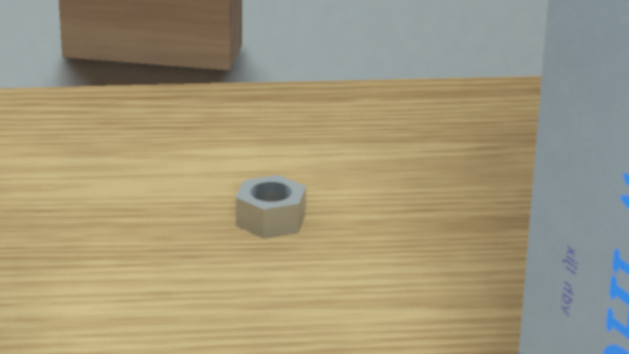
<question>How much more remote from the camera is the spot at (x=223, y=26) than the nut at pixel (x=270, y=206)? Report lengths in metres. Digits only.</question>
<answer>0.102</answer>
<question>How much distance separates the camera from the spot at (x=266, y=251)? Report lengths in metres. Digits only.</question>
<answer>0.512</answer>
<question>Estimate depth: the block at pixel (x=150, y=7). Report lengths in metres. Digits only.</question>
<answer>0.619</answer>
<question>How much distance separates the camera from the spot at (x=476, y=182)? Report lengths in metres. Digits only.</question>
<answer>0.552</answer>
